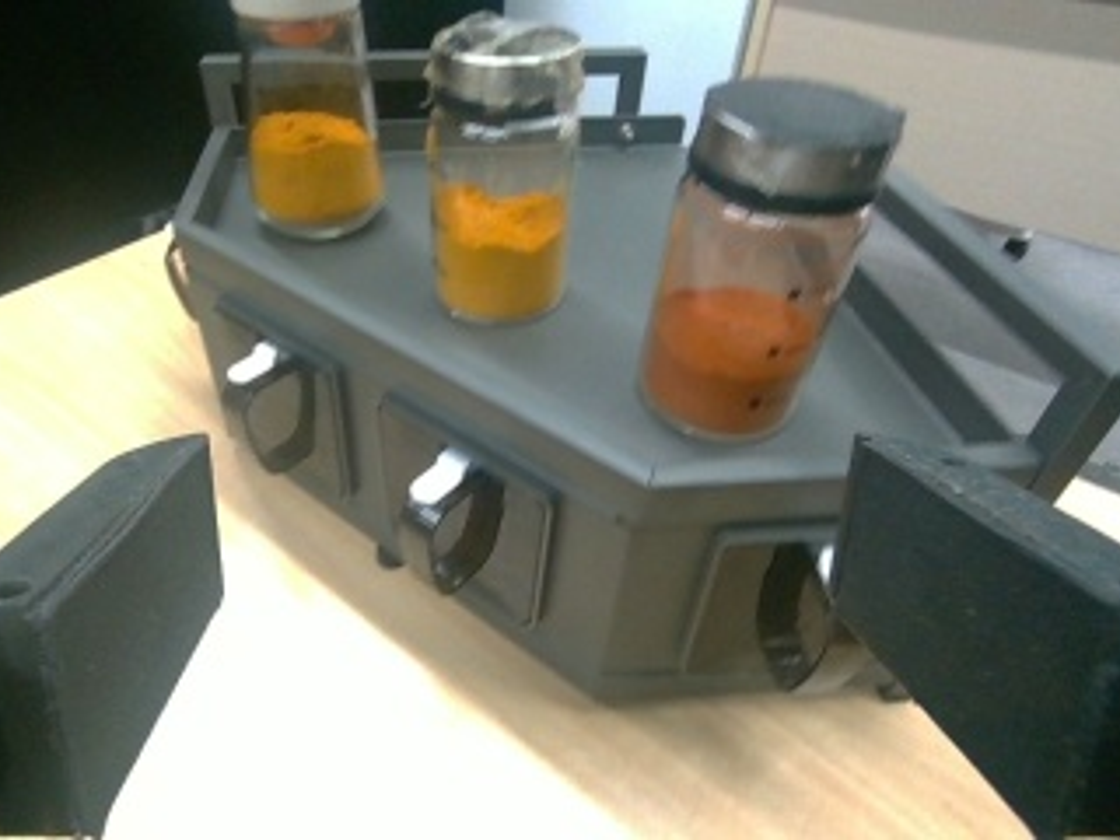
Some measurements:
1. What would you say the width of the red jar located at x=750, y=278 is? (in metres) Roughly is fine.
0.06 m.
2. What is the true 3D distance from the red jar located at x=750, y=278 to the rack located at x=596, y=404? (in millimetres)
74 mm.
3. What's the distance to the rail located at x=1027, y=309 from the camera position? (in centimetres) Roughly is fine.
20 cm.
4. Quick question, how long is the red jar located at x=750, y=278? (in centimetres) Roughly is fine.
12 cm.
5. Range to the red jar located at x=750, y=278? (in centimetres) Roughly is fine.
23 cm.
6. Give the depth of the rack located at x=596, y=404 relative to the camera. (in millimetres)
281 mm.
